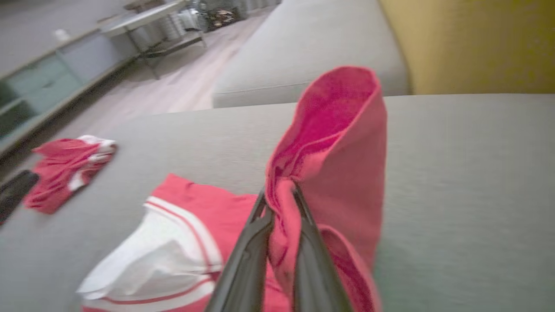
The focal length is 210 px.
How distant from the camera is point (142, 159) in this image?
0.40m

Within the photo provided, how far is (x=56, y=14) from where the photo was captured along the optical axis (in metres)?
1.83

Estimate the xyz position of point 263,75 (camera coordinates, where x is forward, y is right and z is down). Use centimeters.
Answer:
(60.3, -4.1, -27.9)

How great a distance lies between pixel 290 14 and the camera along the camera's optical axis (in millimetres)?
943

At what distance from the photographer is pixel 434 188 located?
0.744 ft

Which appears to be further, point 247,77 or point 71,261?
point 247,77

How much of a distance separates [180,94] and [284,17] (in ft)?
3.24

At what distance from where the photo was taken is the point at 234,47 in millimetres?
2055

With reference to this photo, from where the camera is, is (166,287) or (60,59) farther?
(60,59)

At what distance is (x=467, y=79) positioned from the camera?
412 millimetres

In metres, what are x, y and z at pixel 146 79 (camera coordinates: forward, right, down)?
(2.028, -1.268, -0.907)

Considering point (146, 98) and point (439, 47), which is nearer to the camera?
point (439, 47)

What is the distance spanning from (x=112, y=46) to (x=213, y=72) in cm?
123.2

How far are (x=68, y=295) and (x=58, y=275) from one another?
0.146 feet

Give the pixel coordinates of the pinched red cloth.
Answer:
[338,143]

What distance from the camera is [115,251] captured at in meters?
0.25

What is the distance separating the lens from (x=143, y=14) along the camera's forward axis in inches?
73.14

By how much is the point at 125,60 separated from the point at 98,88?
46.2 centimetres
